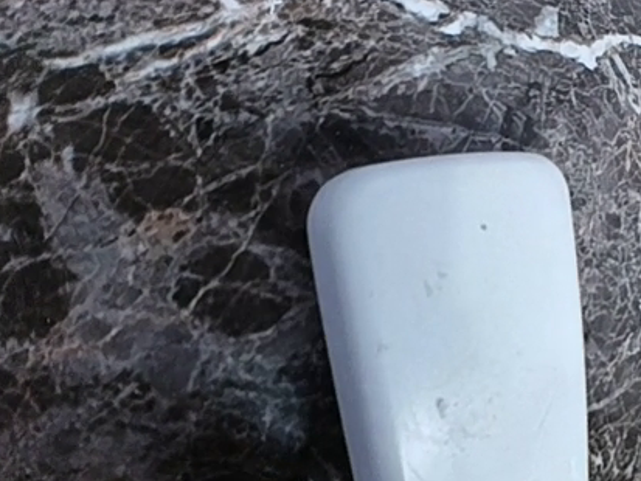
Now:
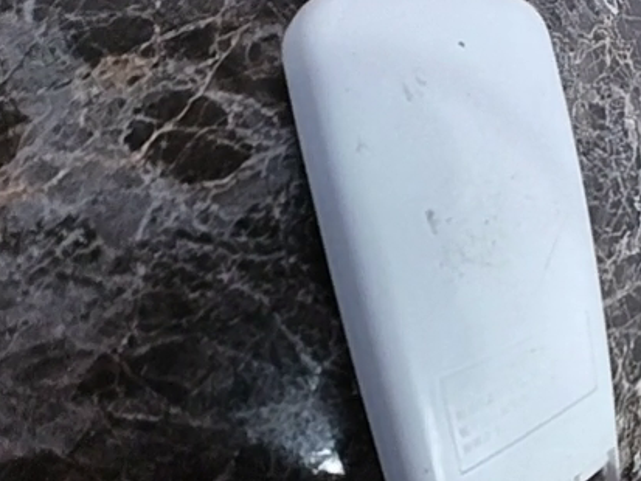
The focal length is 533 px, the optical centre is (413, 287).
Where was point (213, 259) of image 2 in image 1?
[257, 404]
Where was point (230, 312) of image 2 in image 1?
[272, 448]
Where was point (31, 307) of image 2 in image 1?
[93, 451]
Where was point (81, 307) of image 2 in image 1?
[139, 450]
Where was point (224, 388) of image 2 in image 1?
out of view
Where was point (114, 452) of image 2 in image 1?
out of view
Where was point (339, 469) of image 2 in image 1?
out of view
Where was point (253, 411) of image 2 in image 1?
out of view
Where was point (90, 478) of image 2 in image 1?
out of view
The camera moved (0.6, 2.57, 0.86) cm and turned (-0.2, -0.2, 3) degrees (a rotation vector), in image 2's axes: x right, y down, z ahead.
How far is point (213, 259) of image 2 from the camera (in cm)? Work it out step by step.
Same point in image 1: (257, 404)
Lens distortion: too large to triangulate
Depth by eye ~ 8.0 cm
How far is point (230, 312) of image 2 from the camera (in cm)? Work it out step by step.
Same point in image 1: (272, 448)
Lens distortion: too large to triangulate
Depth by eye ~ 8.2 cm
